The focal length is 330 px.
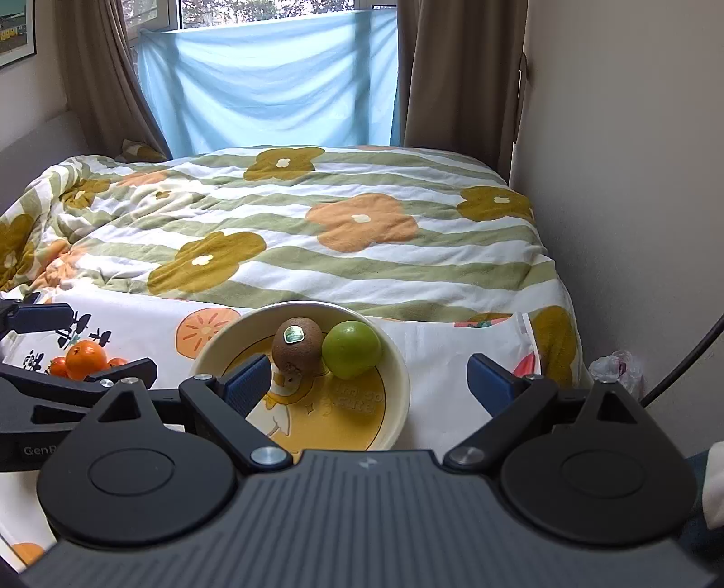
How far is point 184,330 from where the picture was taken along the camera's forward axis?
36.0cm

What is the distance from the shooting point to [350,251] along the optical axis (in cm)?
77.6

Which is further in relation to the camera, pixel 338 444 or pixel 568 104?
pixel 568 104

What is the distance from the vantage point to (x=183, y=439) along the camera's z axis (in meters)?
0.056

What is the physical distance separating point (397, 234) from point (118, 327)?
64.2 cm

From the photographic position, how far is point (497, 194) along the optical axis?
3.174 feet

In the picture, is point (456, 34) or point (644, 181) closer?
point (644, 181)

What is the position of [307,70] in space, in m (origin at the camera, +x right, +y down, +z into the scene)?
(-0.259, -0.936, 1.296)

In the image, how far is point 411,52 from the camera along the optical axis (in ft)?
3.759

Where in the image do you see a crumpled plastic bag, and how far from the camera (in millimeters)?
[616,369], 591 millimeters

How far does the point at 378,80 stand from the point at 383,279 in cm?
109.0

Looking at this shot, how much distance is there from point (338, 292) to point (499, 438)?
0.624 m

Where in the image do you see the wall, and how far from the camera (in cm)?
(633, 181), 57.9 cm

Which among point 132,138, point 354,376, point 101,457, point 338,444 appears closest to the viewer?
point 101,457

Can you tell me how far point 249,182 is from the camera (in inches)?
42.18

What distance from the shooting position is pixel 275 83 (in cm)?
132.7

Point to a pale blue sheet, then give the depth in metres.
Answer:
(270, 81), 1.319 metres

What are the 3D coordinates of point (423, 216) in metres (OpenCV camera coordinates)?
(0.156, -0.165, 0.889)

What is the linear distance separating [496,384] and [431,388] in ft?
0.705

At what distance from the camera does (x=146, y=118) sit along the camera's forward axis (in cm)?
131.6
